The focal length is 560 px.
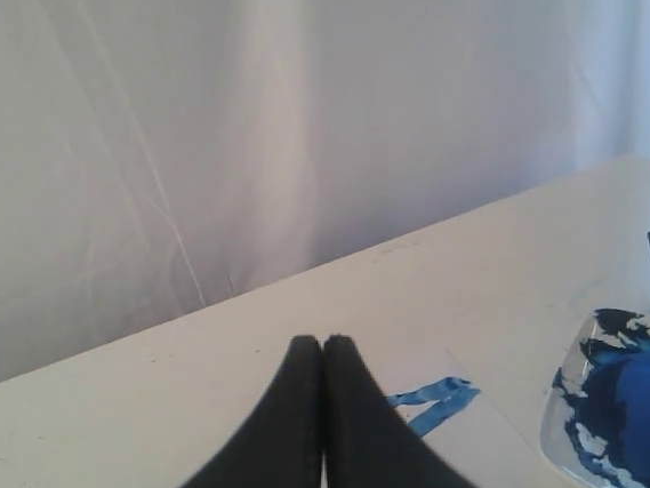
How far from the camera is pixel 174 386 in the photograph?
65.2cm

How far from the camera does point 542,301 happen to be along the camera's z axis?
0.687 m

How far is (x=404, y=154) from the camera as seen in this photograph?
93.1 cm

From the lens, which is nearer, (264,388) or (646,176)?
(264,388)

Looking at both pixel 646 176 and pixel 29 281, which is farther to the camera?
pixel 646 176

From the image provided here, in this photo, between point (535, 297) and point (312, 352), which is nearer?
point (312, 352)

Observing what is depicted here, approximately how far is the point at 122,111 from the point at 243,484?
0.736 meters

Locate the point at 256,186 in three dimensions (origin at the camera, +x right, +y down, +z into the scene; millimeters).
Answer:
(-106, -89, 866)

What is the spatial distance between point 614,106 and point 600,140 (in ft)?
0.203

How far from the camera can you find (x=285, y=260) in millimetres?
959

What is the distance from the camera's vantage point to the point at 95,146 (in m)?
0.735

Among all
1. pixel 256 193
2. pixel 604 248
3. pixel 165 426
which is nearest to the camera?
pixel 165 426

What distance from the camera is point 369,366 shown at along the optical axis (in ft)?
2.069

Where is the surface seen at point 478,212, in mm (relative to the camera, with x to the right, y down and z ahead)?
(253, -53, 934)

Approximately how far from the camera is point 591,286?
0.696 metres

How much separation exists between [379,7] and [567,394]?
22.05 inches

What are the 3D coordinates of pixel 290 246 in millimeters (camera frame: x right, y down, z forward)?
(-58, 4, 948)

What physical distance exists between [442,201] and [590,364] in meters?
0.484

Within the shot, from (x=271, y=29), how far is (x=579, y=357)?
1.794 ft

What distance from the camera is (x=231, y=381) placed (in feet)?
2.112

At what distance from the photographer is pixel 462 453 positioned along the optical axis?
508 millimetres

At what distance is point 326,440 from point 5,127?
0.724 m

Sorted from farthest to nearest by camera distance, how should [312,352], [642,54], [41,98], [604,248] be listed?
[642,54] > [604,248] > [41,98] > [312,352]
